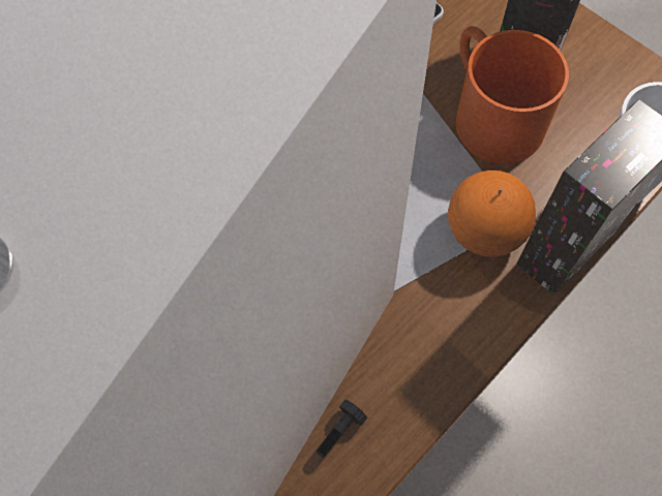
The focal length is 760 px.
is the box near (598, 194) closer than 100 centimeters to the camera
Answer: yes
Let me know whether the spot at (280, 9) is farther from the camera than 15 centimeters.
Answer: yes
camera to the bolt near (341, 426) distance pls
Use a full sentence.
Answer: The range from the camera to the bolt near (341, 426) is 61.6 centimeters.
What's the range from the camera to the spot at (219, 97)? Use a full sentence.
Answer: Looking through the camera, the spot at (219, 97) is about 26.2 centimeters away.
Of the mug near (511, 83) and the spot at (321, 429), which one is farther from the camera? Use a full sentence.
Answer: Out of the spot at (321, 429) and the mug near (511, 83), the one further from the camera is the mug near (511, 83).
Looking at this photo, is the spot at (467, 190) or the spot at (349, 300) farther from where the picture was taken? Use a full sentence.
Answer: Of the two, the spot at (467, 190) and the spot at (349, 300), the farther is the spot at (467, 190).
Need to know the nearer one: the spot at (601, 466) or the spot at (8, 243). Use a full sentence.
Answer: Of the spot at (601, 466) and the spot at (8, 243), the camera is closer to the spot at (8, 243).
